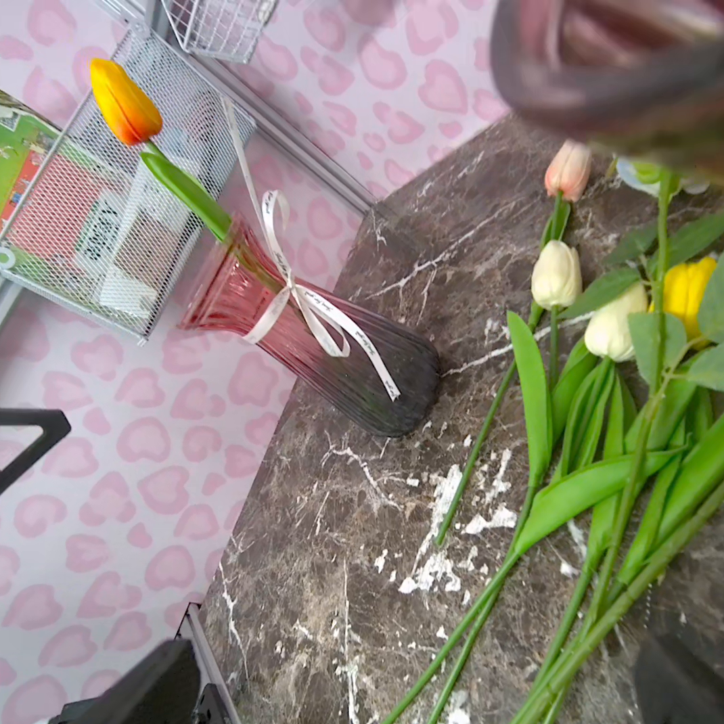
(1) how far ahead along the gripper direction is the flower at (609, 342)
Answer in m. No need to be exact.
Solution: 0.20 m
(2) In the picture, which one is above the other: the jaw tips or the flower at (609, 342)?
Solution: the flower at (609, 342)
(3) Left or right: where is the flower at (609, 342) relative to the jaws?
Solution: right
